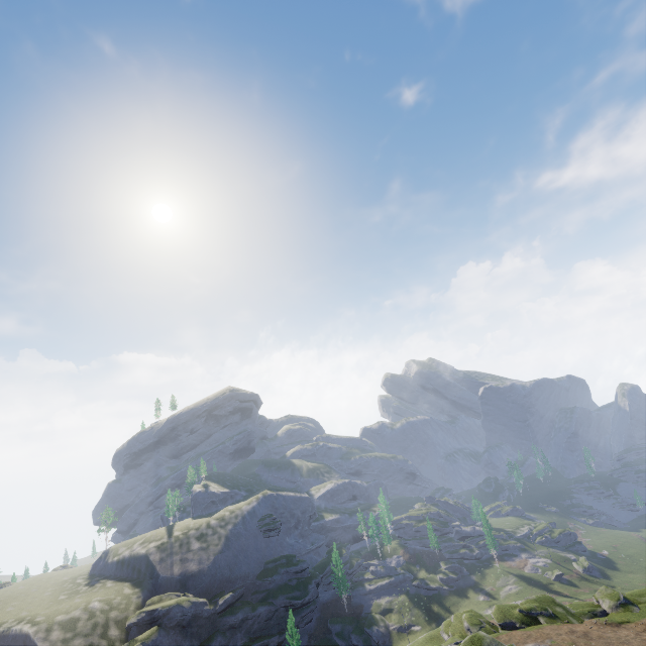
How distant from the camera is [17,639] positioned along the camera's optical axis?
64.4 meters

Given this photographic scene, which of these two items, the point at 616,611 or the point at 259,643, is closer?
the point at 616,611

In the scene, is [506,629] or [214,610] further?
[214,610]

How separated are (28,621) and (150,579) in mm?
22618

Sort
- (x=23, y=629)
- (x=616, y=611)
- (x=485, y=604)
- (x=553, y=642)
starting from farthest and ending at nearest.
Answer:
(x=485, y=604) → (x=23, y=629) → (x=616, y=611) → (x=553, y=642)

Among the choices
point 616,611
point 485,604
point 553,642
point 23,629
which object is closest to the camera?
point 553,642

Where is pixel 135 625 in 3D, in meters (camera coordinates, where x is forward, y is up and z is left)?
(65.94, -61.71, 38.22)

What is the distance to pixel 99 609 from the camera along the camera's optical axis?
70.1m

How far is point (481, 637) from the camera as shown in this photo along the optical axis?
97.3ft

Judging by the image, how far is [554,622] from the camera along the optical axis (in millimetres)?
42406

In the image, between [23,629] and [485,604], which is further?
[485,604]

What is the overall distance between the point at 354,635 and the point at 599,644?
5987 centimetres

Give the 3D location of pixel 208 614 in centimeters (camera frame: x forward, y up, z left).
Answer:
(7169, -6463, 2543)

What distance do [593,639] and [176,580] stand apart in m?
83.1

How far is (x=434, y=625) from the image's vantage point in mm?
77000

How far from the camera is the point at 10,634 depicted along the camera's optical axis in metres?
65.0

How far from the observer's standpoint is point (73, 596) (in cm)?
7681

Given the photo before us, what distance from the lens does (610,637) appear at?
127 feet

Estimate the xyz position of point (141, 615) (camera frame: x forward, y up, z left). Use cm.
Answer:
(6725, -6084, 3772)

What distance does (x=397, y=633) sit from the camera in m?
77.3

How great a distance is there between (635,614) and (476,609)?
44.4 metres

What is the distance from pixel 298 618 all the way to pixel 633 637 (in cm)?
6834

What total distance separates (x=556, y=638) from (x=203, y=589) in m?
74.1
